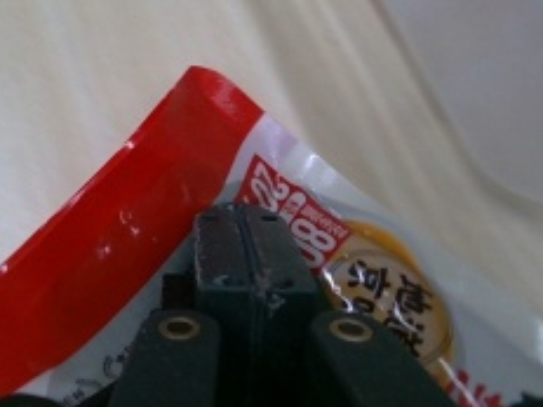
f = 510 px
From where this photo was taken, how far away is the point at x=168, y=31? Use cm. About 13.1 centimetres.
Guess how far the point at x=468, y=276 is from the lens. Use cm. About 11.8 centimetres.
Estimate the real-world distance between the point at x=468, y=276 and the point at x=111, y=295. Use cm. About 7.6 centimetres.
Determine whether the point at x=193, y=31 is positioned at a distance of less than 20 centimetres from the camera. Yep.
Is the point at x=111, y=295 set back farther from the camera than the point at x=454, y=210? Nope.
